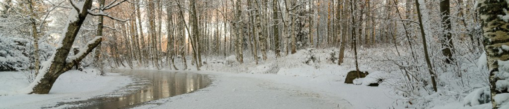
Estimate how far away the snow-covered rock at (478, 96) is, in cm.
267.0
